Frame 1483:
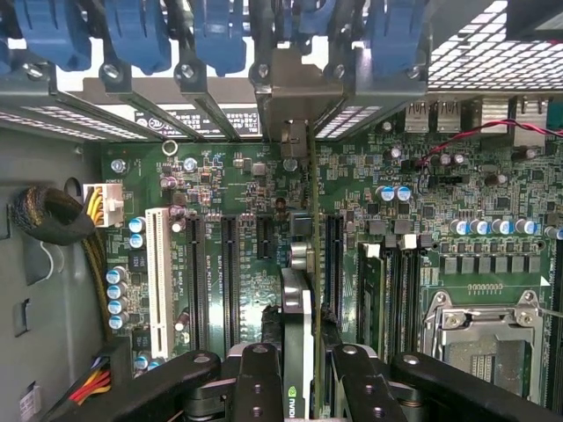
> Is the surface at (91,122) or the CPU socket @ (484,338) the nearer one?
surface at (91,122)
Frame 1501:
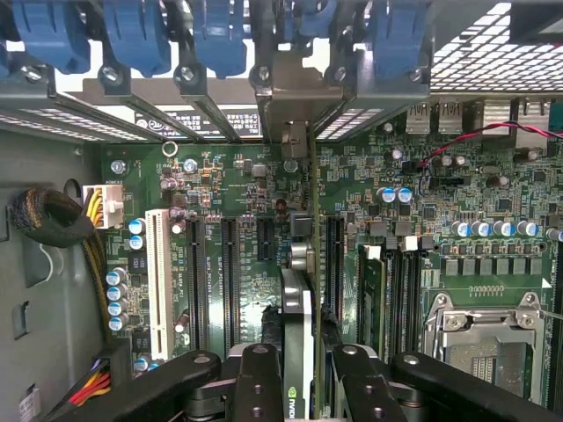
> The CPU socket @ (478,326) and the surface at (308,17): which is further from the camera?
CPU socket @ (478,326)
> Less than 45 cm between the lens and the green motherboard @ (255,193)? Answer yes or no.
Yes.
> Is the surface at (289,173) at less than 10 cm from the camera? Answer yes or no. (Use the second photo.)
No.
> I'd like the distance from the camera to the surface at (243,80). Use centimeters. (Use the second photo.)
9.3
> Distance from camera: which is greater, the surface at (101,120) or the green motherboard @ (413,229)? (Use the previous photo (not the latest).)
green motherboard @ (413,229)
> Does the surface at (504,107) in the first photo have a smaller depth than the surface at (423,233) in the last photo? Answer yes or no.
Yes.
